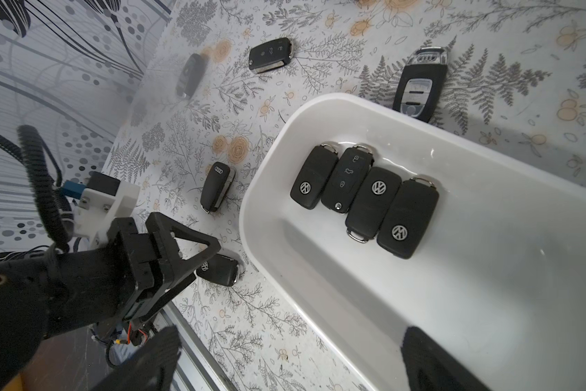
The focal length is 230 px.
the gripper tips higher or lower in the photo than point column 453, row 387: higher
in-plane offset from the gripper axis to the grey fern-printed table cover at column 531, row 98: 19.9 centimetres to the right, 7.7 centimetres up
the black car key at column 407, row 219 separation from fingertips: 15.2 centimetres
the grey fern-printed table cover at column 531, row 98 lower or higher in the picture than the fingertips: higher
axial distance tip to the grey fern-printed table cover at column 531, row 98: 14.8 centimetres
